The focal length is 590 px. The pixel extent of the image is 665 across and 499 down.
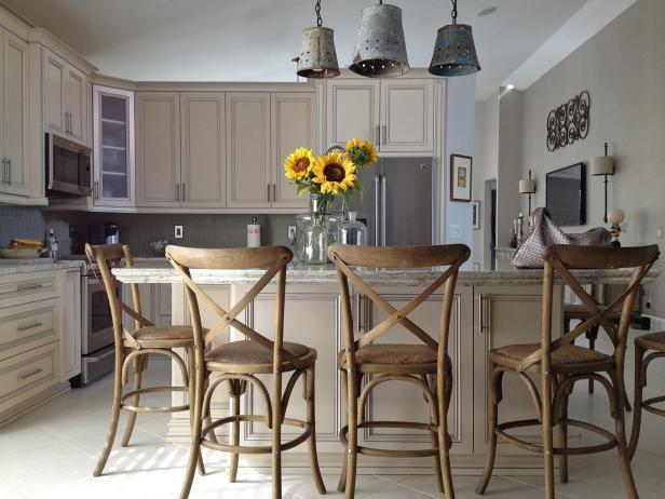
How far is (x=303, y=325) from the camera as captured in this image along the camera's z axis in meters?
2.46

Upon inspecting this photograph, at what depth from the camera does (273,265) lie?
6.27 ft

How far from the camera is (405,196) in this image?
203 inches

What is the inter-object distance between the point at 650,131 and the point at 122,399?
5.79 meters

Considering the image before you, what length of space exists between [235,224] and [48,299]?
2297mm

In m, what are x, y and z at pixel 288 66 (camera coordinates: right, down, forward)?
(-0.50, -2.11, 6.84)

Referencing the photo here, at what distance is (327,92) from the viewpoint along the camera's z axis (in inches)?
203

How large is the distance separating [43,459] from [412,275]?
189 centimetres

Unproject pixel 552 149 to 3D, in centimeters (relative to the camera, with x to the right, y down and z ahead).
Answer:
(325, -148, 877)

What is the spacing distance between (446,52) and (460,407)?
1506 millimetres

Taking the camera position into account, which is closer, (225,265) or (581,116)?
(225,265)

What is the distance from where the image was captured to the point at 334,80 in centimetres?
516

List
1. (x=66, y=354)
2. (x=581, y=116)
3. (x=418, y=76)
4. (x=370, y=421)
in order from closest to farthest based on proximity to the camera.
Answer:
(x=370, y=421), (x=66, y=354), (x=418, y=76), (x=581, y=116)

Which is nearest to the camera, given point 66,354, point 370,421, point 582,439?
point 370,421

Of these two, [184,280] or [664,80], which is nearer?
[184,280]

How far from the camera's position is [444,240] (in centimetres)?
523

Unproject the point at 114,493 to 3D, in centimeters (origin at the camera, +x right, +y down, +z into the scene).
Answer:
(-85, 95, 231)

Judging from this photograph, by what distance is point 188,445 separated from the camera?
9.39 feet

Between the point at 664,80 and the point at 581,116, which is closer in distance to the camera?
the point at 664,80

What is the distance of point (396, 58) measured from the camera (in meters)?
2.42

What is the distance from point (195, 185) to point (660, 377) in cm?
406

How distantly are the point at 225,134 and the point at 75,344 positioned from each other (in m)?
2.32

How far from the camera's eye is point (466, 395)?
2.43 metres
